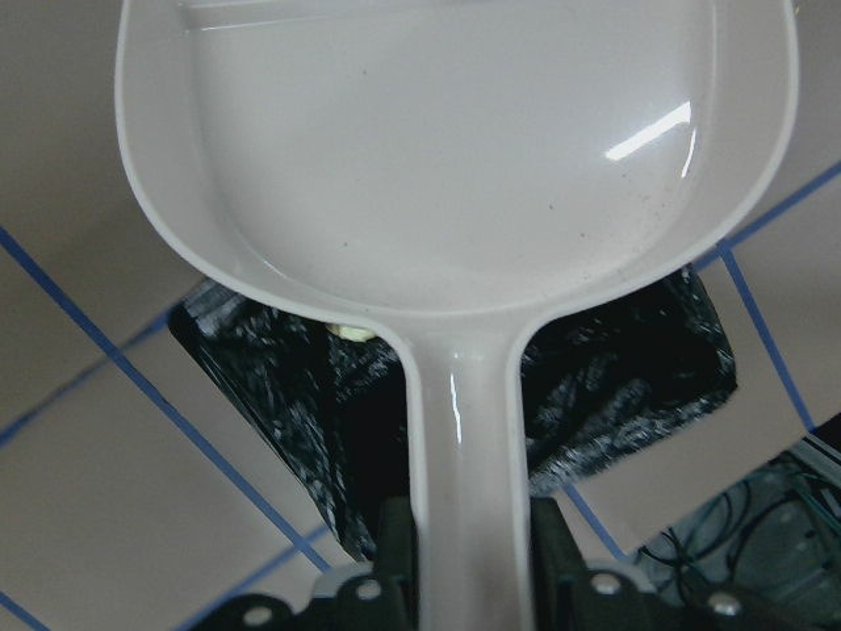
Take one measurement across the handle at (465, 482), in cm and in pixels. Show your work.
Real size ≈ 2.8 cm
Edges: (412, 485), (526, 480)
Size in the image = √((526 - 412)² + (485 - 480)²) = 114 px
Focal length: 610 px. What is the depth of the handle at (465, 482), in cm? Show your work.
Depth = focal length · real size / size in the image = 610 · 2.8 / 114 = 15.0 cm
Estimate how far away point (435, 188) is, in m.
0.237
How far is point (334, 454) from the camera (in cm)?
45.6
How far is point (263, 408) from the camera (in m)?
0.440
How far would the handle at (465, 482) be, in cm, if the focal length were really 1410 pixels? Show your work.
Depth = focal length · real size / size in the image = 1410 · 2.8 / 114 = 34.6 cm
